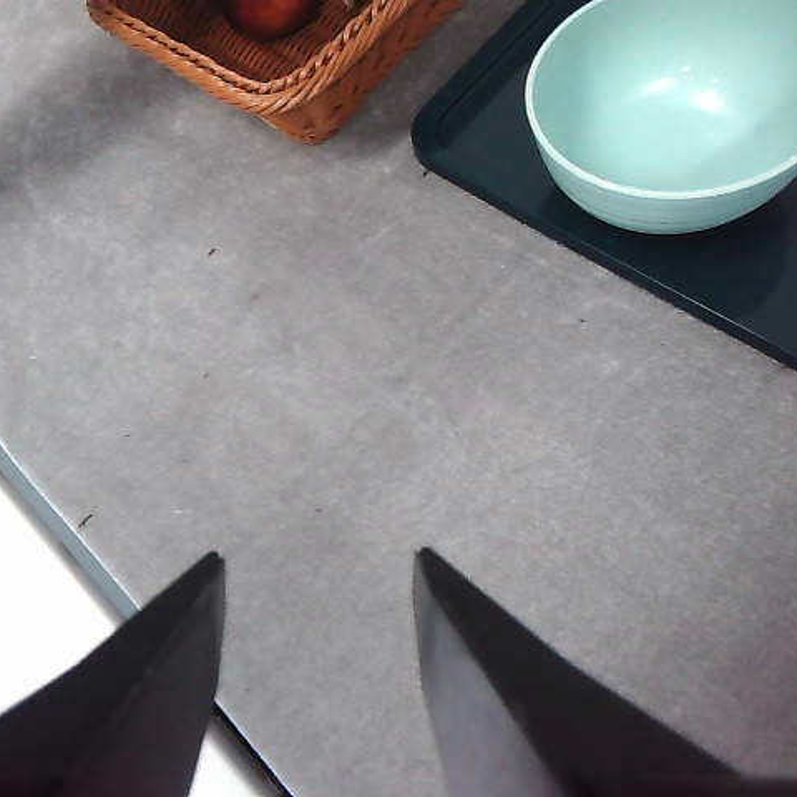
Operator: To put the black tray located at (754, 274) dead centre, is aiming the camera a bit more to the left the correct fix?
(A) no
(B) yes
Robot: A
Operator: For someone facing the lens head-on, which arm, left or right, could reach the black tray located at (754, 274) without crossing their body?
(A) left
(B) right
Robot: A
